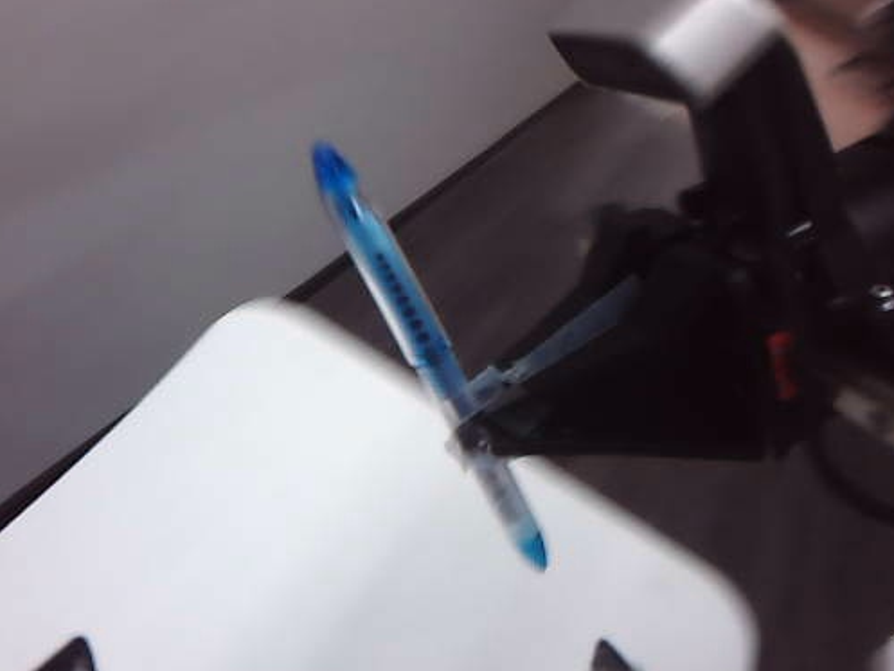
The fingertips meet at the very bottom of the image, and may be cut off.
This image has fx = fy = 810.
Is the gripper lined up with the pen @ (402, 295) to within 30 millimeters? yes
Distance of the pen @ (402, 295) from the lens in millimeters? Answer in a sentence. The z-distance from the camera to the pen @ (402, 295) is 204 millimeters.
